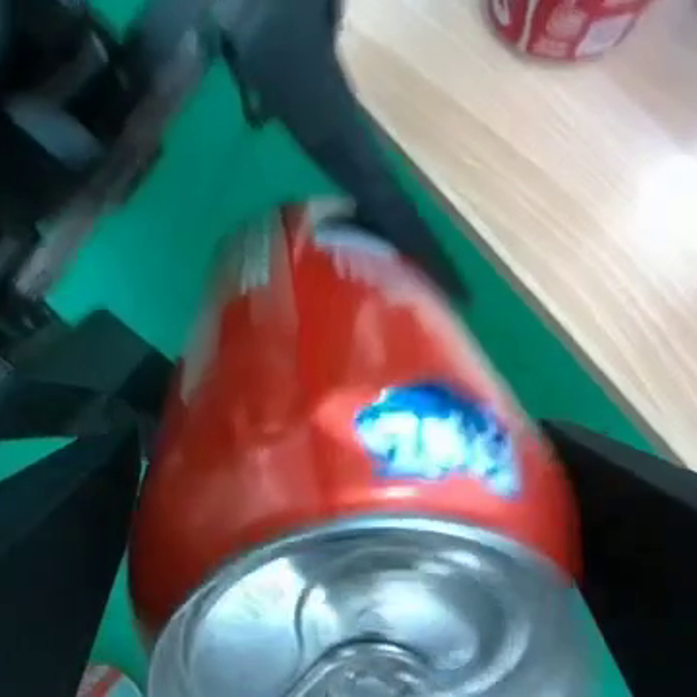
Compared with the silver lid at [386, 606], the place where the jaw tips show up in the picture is higher.
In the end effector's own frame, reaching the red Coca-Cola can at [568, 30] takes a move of 95 mm to the right, 84 mm up and 170 mm forward.
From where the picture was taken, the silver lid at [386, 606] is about 73 mm away.
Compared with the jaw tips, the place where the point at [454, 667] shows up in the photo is lower.
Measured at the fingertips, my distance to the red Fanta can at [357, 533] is 41 mm.
